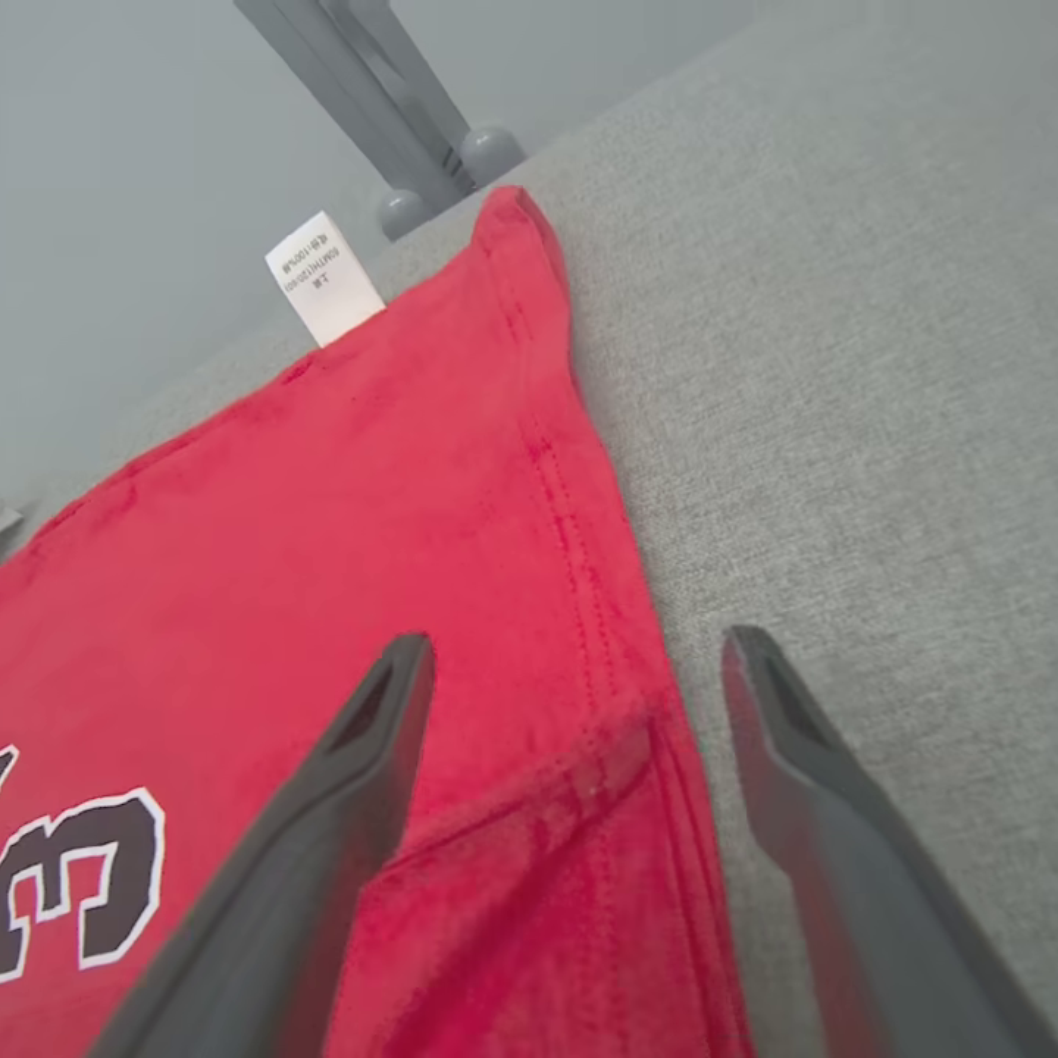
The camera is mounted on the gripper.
If you stood behind the camera looking the way it points, which hand would be on the side of the white care label at pixel x=318, y=269: right or left? Answer in JSON.
Answer:
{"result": "left"}
Is the white care label at pixel x=318, y=269 less or more of a hazard to an arm working on the left side of the view than to one on the right? Answer in JSON.
Answer:
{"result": "more"}
